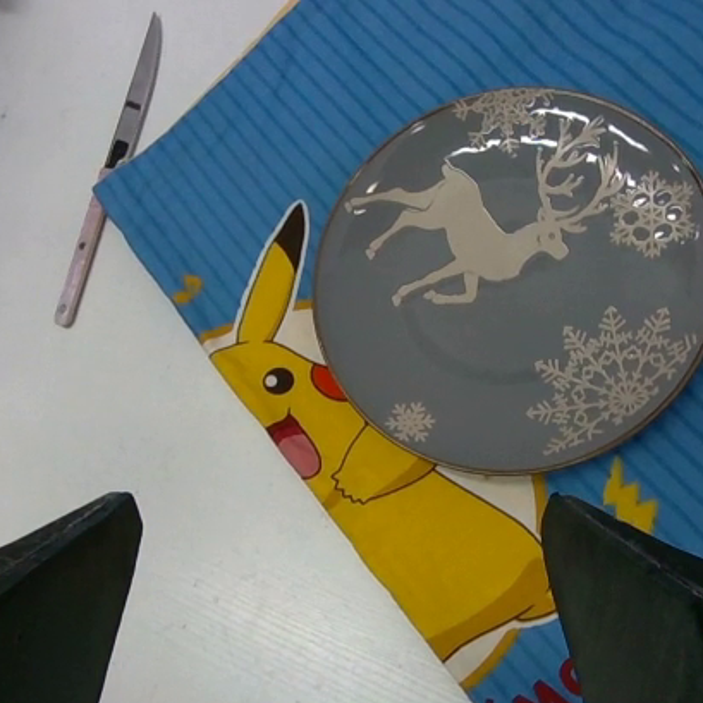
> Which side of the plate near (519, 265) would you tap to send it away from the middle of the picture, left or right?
left
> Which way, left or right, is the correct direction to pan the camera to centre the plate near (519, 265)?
right
